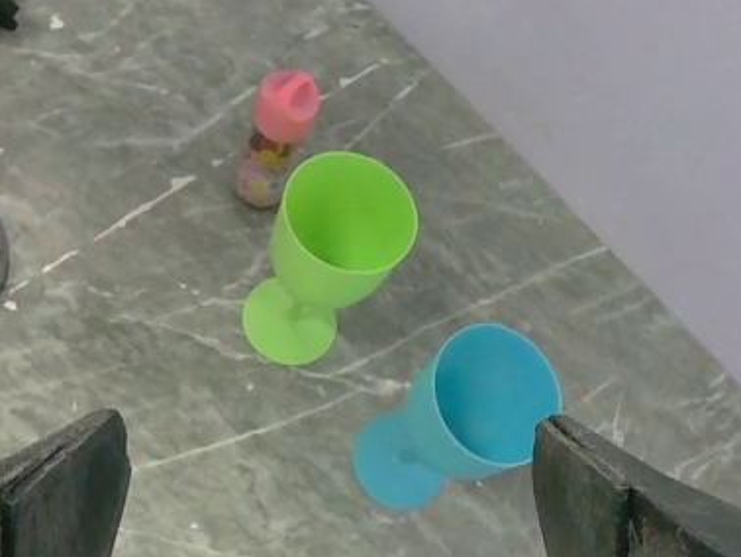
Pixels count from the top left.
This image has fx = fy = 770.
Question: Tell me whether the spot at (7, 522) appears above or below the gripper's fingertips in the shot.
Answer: below

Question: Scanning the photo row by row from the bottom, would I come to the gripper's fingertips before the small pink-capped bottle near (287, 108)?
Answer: yes

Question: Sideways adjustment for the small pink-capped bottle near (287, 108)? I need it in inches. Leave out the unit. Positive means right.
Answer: -1.9

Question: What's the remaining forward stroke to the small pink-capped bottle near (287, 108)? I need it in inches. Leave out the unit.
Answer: 14.4

